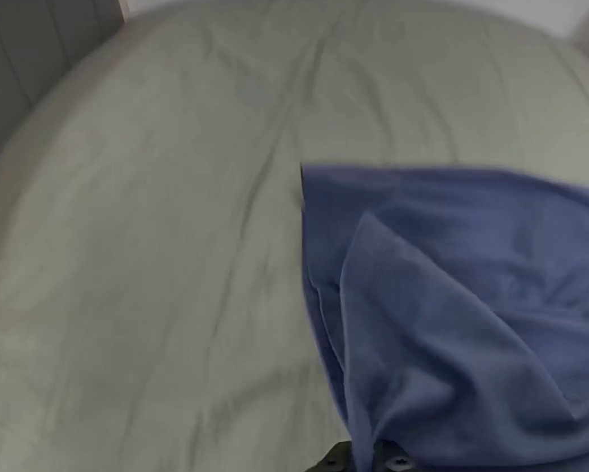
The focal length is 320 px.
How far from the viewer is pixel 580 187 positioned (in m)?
0.266

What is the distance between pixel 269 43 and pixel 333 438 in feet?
1.765

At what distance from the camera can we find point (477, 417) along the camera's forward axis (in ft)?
0.441

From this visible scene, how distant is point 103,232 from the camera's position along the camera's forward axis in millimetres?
273

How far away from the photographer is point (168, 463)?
161mm

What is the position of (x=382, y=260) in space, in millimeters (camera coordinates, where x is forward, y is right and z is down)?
(217, 60, 16)

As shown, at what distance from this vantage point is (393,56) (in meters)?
0.435

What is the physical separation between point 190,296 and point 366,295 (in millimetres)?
125

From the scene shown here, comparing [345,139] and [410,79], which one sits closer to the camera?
[345,139]

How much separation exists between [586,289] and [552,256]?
4.5 cm

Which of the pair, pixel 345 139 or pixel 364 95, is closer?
pixel 345 139

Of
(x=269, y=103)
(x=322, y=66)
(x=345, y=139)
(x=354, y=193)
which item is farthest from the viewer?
(x=322, y=66)

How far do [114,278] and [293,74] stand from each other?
31.8 cm

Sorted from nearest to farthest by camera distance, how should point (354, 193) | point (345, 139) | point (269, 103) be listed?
1. point (354, 193)
2. point (345, 139)
3. point (269, 103)

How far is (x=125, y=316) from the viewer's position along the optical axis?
0.222 meters

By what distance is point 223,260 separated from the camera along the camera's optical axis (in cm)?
24.1

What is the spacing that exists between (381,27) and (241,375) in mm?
604

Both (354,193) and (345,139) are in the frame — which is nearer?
(354,193)

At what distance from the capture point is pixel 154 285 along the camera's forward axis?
0.235 m

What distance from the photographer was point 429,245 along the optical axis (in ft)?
0.759

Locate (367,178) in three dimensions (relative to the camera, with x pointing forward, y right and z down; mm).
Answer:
(275, 62, -51)

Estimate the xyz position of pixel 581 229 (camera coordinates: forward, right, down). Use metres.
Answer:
(0.236, 0.281, -0.024)

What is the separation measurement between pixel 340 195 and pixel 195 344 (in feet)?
0.525
